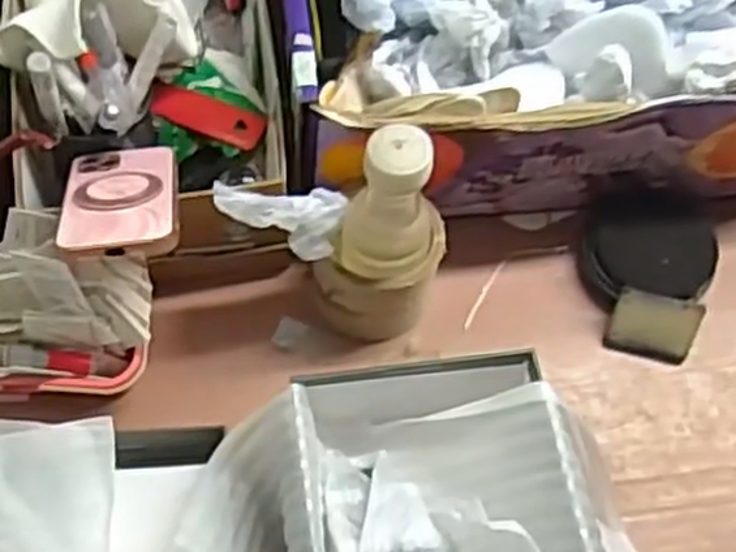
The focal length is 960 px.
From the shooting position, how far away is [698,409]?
2.309ft

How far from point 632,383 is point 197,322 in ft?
1.060

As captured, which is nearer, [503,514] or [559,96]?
[503,514]

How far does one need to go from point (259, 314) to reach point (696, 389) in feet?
1.041

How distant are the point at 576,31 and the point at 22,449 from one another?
465 mm

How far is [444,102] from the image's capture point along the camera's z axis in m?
0.632

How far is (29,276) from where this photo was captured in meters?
0.582

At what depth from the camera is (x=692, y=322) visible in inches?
27.90

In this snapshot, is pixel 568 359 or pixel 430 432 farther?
pixel 568 359

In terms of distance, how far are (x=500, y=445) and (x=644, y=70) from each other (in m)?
0.273

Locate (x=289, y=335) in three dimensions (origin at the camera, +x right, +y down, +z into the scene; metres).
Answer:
(-0.058, 0.044, 0.709)

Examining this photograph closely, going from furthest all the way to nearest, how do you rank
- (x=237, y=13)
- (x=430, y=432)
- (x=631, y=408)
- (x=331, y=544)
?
(x=237, y=13), (x=631, y=408), (x=430, y=432), (x=331, y=544)

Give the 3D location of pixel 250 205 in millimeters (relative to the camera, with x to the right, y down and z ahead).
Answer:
(-74, -45, 605)

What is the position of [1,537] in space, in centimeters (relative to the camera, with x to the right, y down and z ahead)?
(-20.9, 15.0, 51.9)

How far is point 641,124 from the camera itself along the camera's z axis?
0.661m

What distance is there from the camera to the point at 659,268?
718mm

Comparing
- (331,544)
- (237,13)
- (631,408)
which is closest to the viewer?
(331,544)

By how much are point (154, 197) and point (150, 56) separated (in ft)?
0.395

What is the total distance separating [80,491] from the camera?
606mm

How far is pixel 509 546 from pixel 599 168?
11.09 inches

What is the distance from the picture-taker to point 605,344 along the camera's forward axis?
0.724 metres

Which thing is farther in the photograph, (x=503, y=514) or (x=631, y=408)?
(x=631, y=408)

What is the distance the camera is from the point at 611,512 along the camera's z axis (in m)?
0.643
